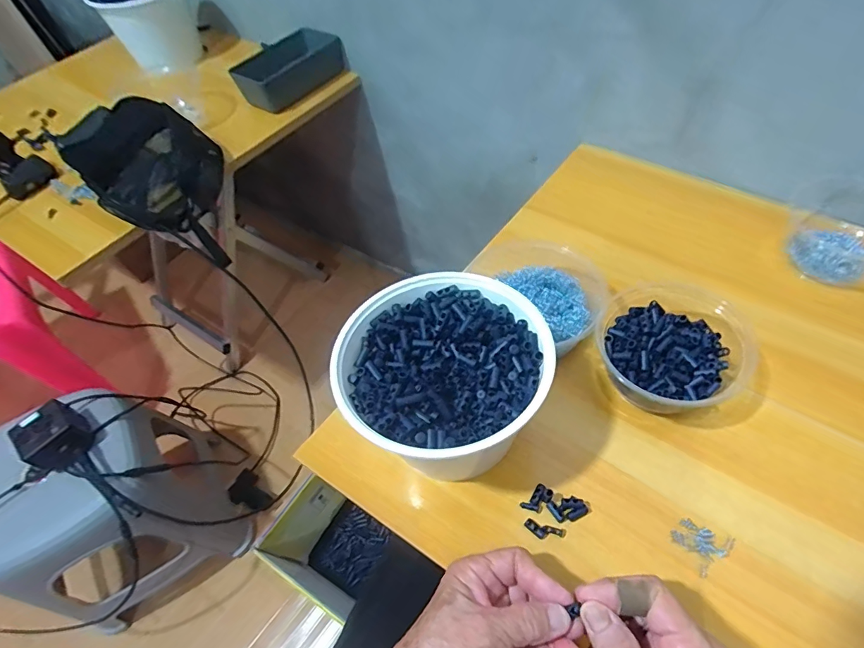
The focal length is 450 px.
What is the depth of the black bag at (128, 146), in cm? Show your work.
Edge pixels: (93, 109), (210, 211)
True size ≈ 23.1 cm
Size in pixels = √((210 − 93)² + (211 − 109)²) = 155 px
Distance from the camera = focal length × true size ÷ size in pixels = 450 × 23.1 ÷ 155 = 67.1 cm
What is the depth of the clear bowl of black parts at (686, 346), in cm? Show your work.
Edge pixels: (599, 348), (757, 349)
True size ≈ 15.0 cm
Size in pixels = √((757 − 599)² + (349 − 348)²) = 158 px
Distance from the camera = focal length × true size ÷ size in pixels = 450 × 15.0 ÷ 158 = 42.7 cm
